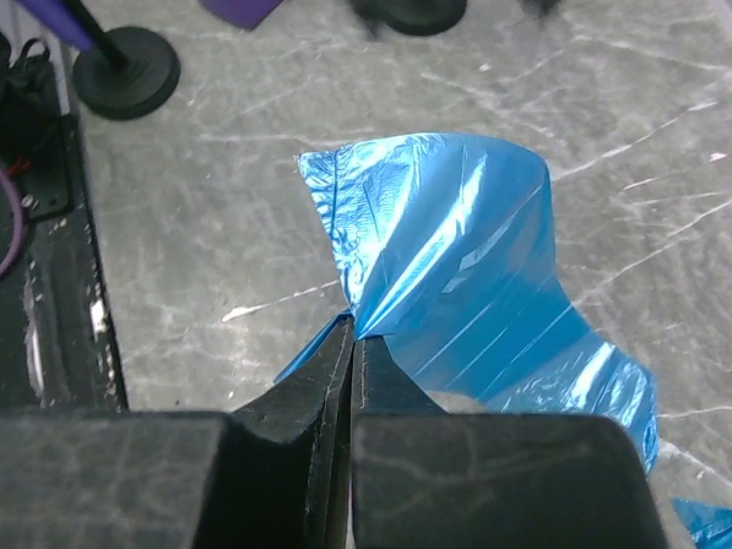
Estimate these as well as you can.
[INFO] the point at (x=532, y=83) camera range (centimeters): 50.9
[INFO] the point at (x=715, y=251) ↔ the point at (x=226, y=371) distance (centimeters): 47.1
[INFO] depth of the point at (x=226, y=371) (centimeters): 43.7
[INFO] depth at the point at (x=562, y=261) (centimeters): 45.1
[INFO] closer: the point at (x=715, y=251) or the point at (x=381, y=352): point at (x=381, y=352)
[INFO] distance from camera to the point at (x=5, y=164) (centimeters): 49.5
